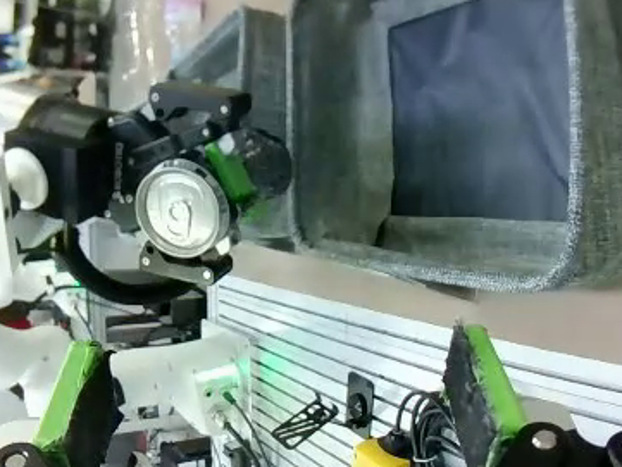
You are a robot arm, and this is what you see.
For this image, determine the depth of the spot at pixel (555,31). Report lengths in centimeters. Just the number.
37.4
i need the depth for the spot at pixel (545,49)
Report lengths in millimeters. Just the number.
382
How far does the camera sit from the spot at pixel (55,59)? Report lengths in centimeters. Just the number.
463.4
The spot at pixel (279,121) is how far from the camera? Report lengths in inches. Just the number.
22.4
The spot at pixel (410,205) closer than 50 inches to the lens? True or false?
True.
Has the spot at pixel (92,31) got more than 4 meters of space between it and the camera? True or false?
True.
